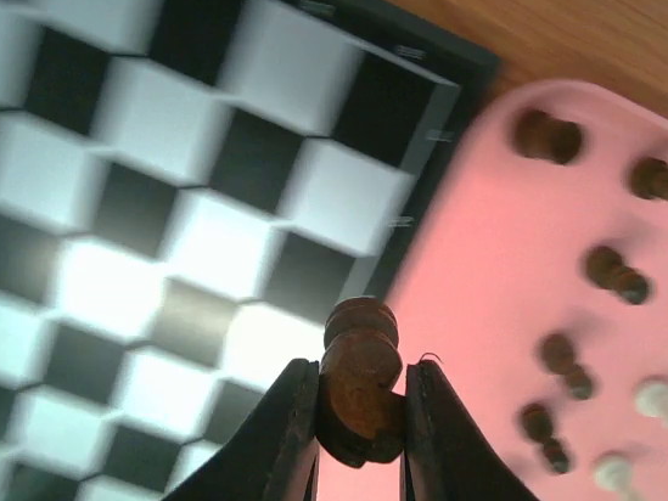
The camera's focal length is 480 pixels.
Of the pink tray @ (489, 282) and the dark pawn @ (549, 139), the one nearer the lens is the dark pawn.
